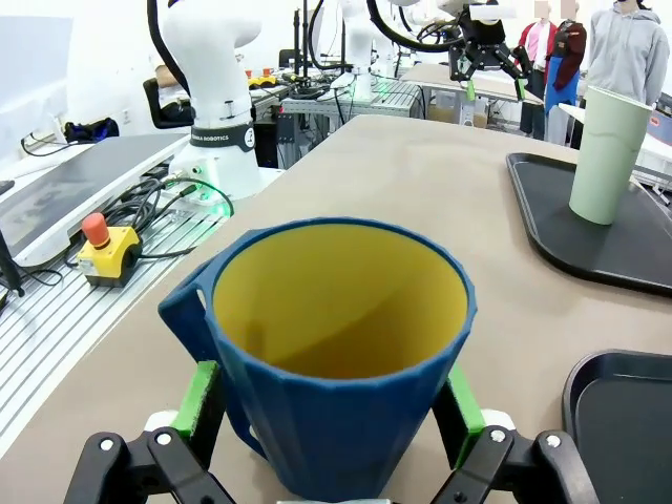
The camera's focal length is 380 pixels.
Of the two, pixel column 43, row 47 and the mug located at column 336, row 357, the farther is pixel column 43, row 47.
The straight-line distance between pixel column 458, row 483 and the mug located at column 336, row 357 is 10 cm.
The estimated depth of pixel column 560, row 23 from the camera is 275 cm.
